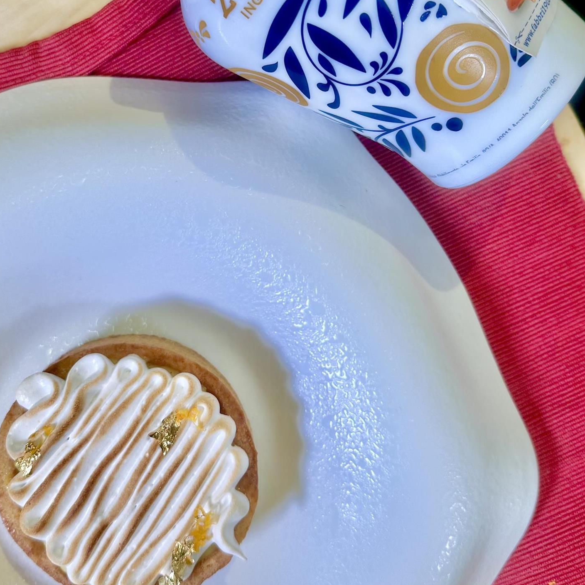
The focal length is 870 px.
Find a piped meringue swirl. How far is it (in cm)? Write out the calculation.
Pixel: (124, 471)
Endpoints: (24, 382), (242, 556)
Size in the image = sqrt((242 - 24)^2 + (556 - 382)^2) = 279 px
Actual size: about 7.5 cm
Depth = focal length * actual size / size in the image = 870 * 7.5 / 279 = 23.4 cm
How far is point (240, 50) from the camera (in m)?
0.190
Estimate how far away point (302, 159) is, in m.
0.234
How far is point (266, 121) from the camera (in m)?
0.235
